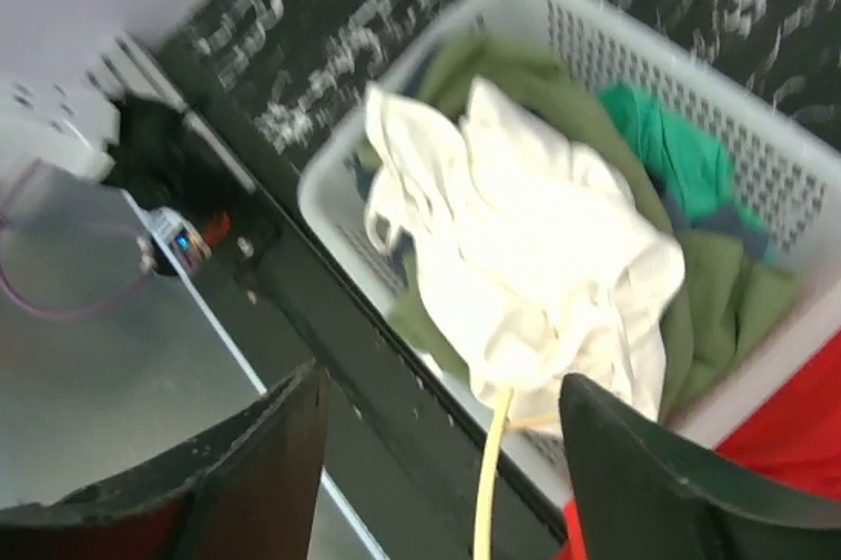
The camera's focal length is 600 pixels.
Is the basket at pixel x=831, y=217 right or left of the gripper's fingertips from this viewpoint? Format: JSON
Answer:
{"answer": "right"}
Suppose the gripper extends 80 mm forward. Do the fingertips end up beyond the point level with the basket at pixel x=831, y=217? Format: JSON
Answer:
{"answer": false}
